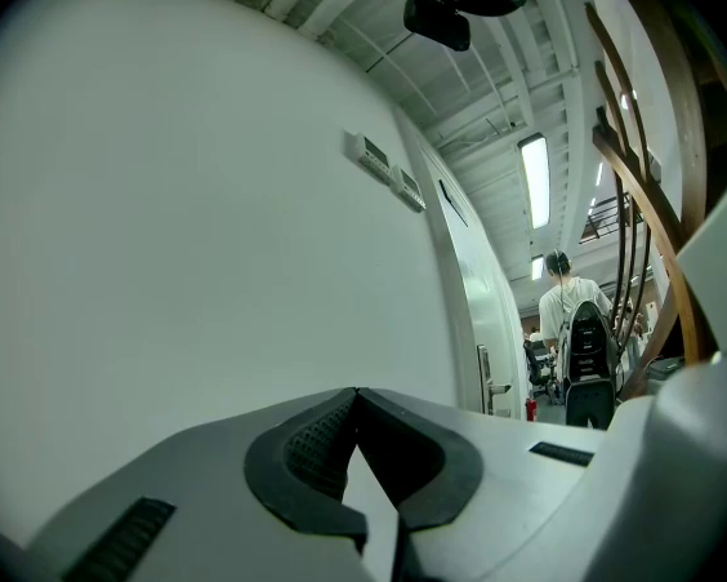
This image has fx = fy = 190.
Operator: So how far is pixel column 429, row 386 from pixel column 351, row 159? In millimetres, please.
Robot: 366mm
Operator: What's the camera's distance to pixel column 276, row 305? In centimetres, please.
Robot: 13.4cm
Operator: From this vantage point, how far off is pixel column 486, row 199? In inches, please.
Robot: 76.2in
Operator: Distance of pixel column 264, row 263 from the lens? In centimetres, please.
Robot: 13.6cm
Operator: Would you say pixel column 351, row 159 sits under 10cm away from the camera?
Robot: no
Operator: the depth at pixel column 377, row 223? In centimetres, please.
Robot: 27.1cm
